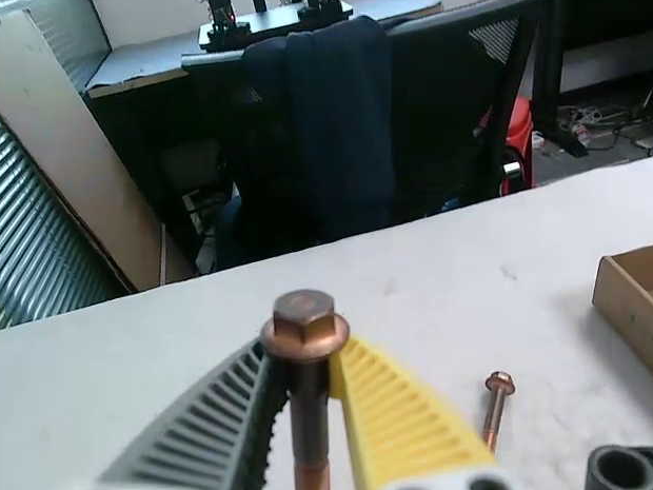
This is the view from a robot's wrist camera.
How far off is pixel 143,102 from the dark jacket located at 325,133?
approx 183.0 cm
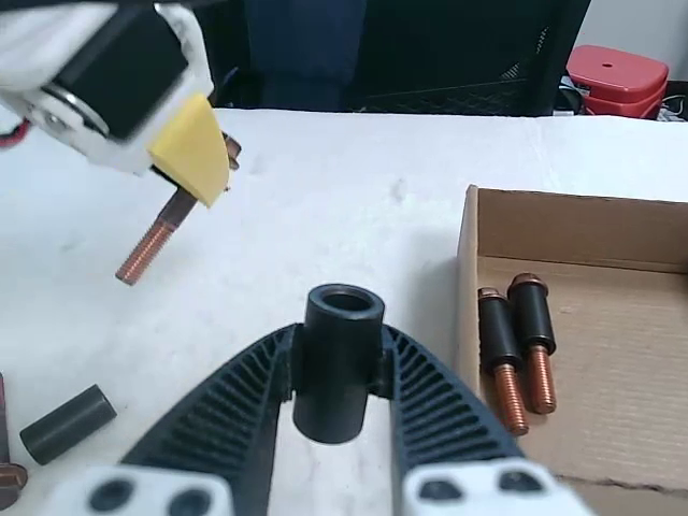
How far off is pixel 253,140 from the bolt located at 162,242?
approx 26.9 cm
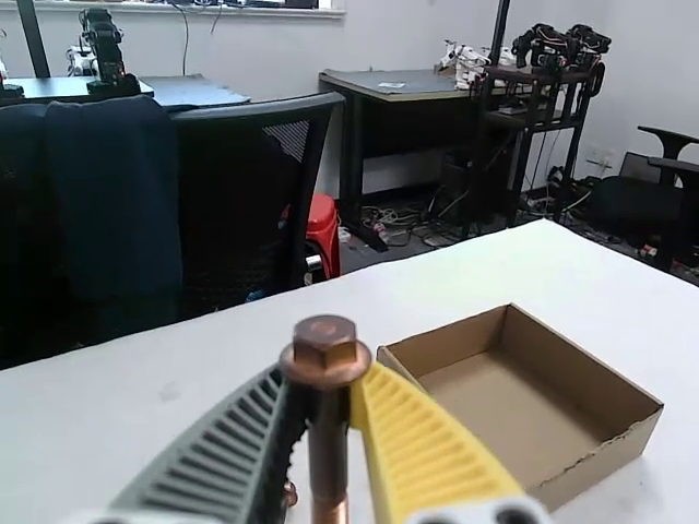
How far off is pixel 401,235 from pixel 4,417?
approx 226.0 cm
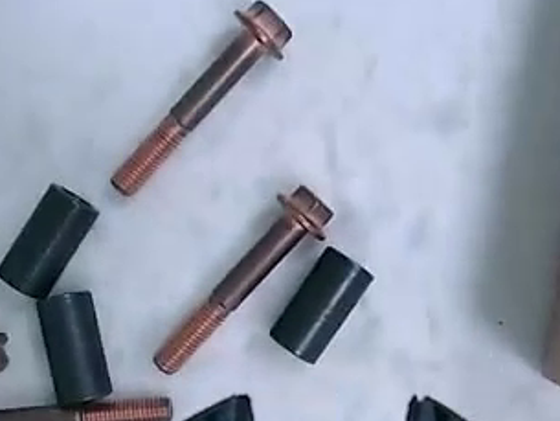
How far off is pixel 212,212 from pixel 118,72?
approx 5.6 cm
